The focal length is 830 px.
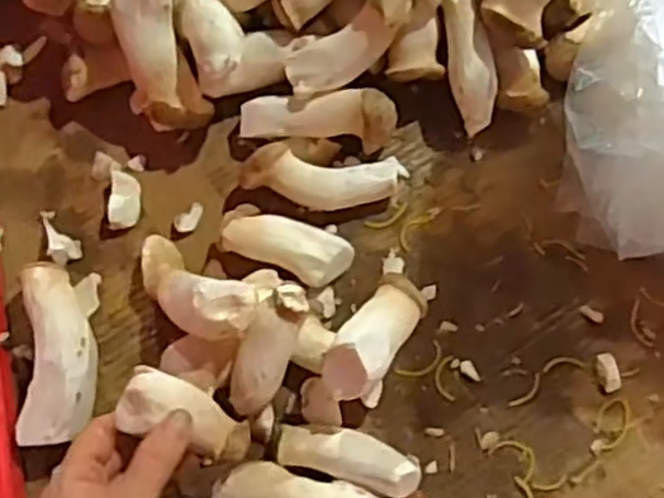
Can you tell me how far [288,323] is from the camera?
1.610 feet

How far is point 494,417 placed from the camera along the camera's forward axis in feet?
1.689

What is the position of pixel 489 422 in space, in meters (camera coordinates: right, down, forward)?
(0.099, 0.108, 0.514)

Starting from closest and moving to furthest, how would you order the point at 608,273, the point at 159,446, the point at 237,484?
the point at 159,446 → the point at 237,484 → the point at 608,273

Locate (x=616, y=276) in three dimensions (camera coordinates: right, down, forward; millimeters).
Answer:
(187, 18, 536)

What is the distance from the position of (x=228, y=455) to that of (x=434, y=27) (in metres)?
0.307

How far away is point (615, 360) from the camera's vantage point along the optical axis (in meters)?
0.517

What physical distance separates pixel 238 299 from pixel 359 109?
0.157m

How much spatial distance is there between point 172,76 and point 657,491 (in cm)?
40.3

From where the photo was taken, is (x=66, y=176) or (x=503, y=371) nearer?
(x=503, y=371)

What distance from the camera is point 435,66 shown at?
1.843 feet

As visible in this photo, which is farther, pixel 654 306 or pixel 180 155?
pixel 180 155

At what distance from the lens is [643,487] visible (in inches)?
19.33

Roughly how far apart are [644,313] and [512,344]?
8.8cm

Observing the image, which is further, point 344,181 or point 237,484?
point 344,181

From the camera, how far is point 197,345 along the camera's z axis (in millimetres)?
502

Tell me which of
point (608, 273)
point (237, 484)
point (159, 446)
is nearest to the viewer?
point (159, 446)

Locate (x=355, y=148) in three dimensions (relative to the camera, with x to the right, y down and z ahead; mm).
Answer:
(17, -70, 572)

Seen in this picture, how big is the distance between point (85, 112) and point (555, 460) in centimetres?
39.8

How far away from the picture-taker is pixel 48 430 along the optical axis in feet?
1.629

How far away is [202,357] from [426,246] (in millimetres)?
165

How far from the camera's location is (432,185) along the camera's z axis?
22.25 inches

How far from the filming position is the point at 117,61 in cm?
57.3
